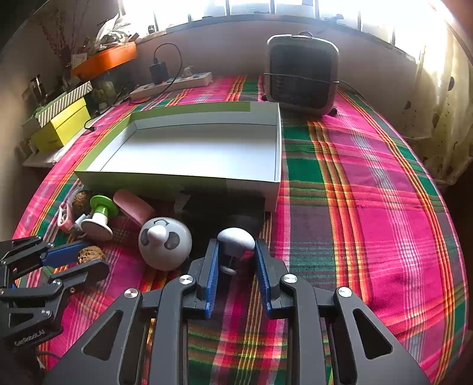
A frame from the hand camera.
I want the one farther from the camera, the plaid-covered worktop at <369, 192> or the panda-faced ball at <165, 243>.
The plaid-covered worktop
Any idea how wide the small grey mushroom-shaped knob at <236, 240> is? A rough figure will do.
2 cm
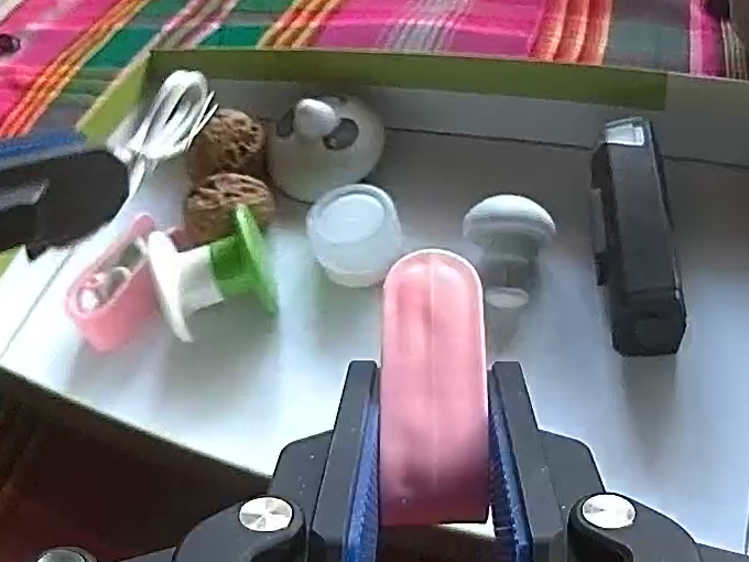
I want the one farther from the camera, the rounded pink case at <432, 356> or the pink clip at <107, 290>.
The pink clip
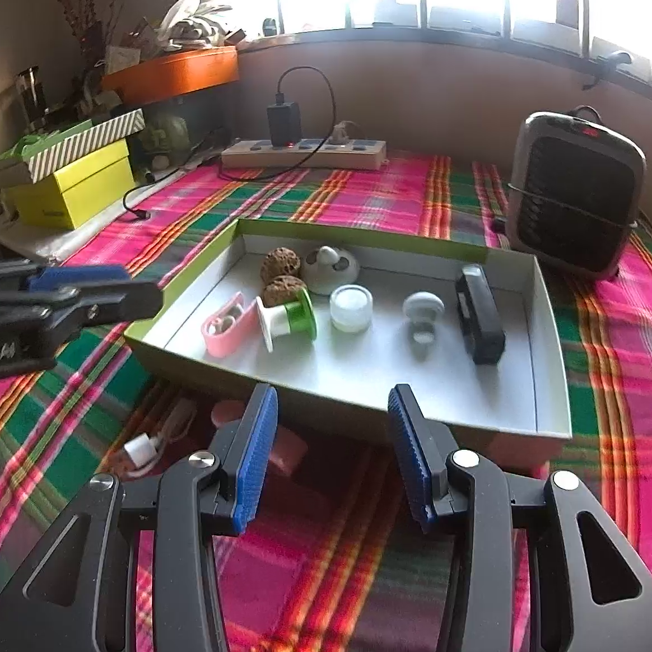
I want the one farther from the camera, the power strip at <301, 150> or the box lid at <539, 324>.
The power strip
